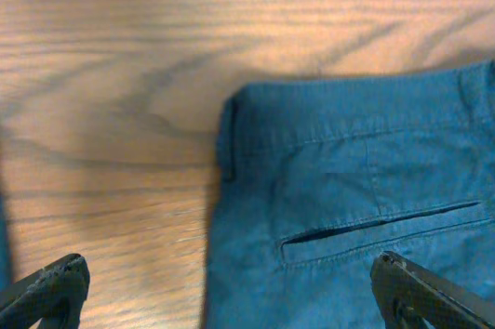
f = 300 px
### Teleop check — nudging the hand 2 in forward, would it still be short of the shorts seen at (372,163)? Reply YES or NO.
YES.

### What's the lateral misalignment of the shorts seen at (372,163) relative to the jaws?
9.6 cm right or so.

